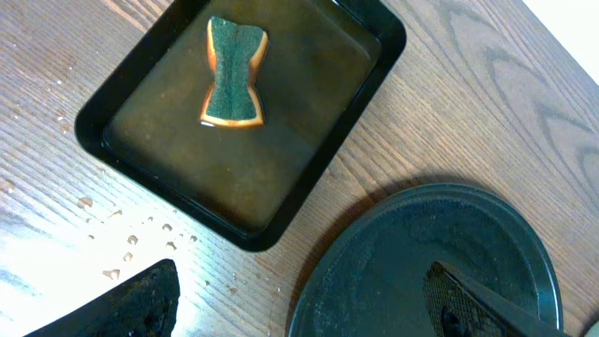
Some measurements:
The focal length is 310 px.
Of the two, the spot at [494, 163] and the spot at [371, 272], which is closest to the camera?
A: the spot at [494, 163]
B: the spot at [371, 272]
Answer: B
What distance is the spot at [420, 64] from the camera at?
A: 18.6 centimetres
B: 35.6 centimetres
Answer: B
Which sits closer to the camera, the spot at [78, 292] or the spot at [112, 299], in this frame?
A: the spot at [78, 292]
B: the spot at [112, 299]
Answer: B
